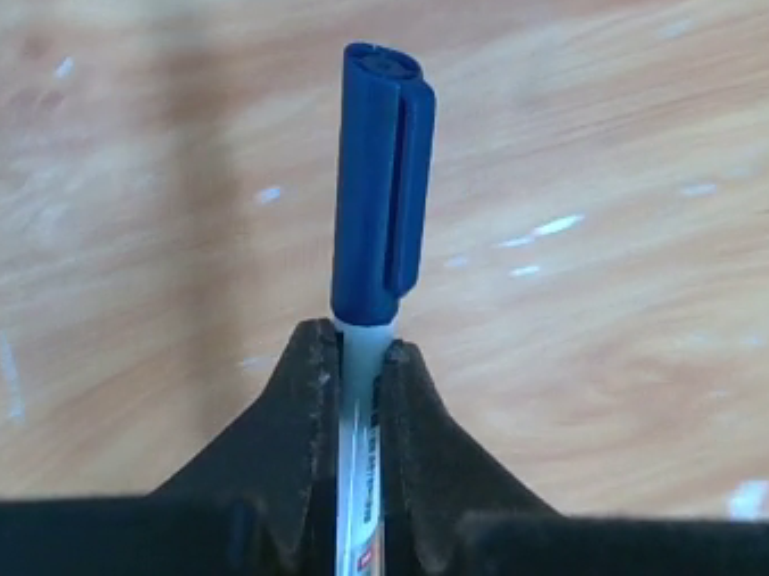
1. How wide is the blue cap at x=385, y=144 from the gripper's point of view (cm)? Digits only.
1.3
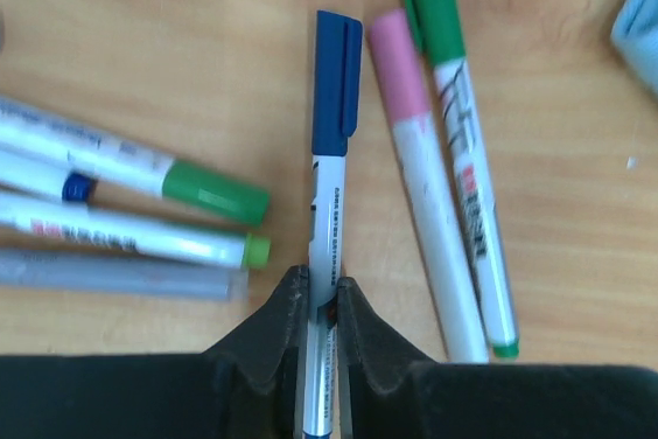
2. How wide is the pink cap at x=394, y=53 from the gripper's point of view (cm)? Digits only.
1.3
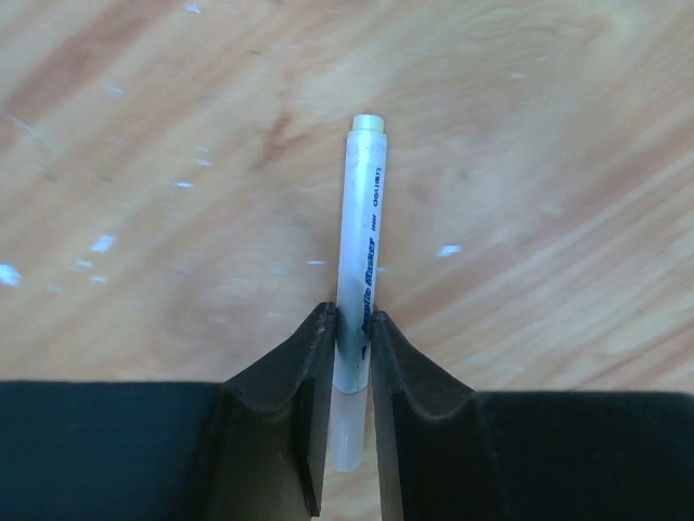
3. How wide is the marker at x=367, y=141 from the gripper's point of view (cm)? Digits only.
1.3
